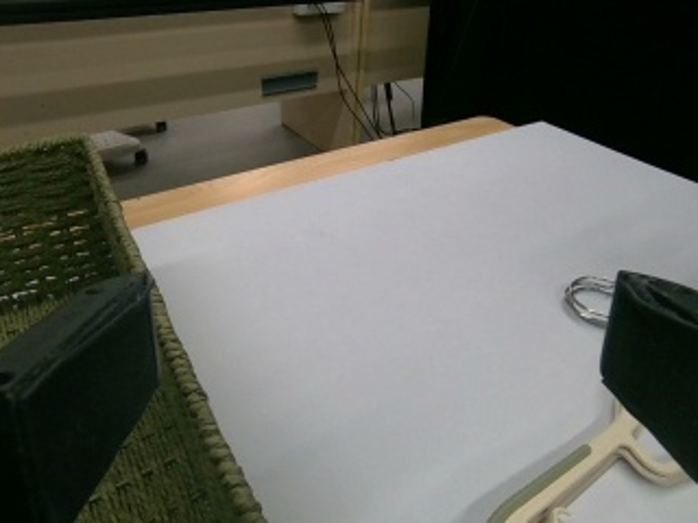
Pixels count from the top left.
**Question:** is the basket seen at (x=7, y=251) closer than 69 cm to the camera
True or false?
**Answer:** True.

**Question:** nearer the camera? the surface at (x=53, y=395) or the hook seen at (x=587, y=297)
**Answer:** The surface at (x=53, y=395).

**Question:** How far off is the surface at (x=648, y=92) from whoever took this picture? No need to be exact.
**Answer:** 104 cm.

**Question:** Tell me the distance from the viewpoint to the surface at (x=411, y=90). No need to be exact.
**Answer:** 210 cm.

**Question:** Measure the straight-line distance from the hook seen at (x=587, y=297) to the basket seen at (x=7, y=251). No need to be exact.
**Answer:** 44 cm.

**Question:** Tell me which of the surface at (x=500, y=273) and the surface at (x=443, y=362) is more distant from the lens.
**Answer:** The surface at (x=500, y=273).

